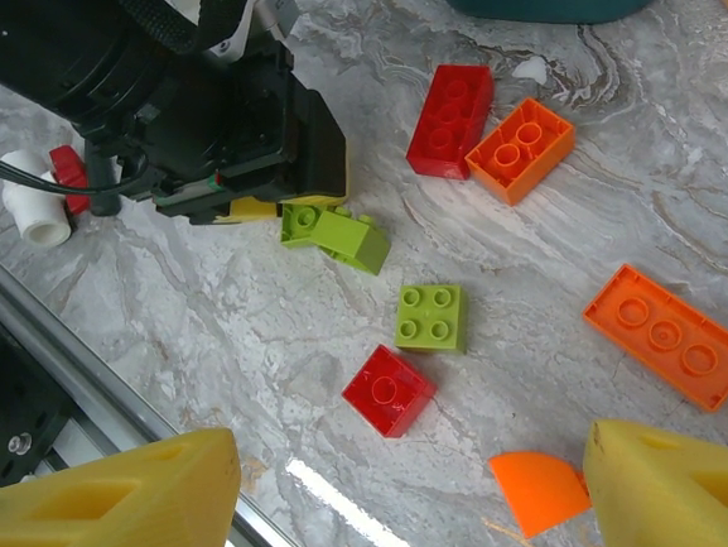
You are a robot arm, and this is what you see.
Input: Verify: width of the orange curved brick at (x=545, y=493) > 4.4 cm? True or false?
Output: False
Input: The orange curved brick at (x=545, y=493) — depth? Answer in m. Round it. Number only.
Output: 0.19
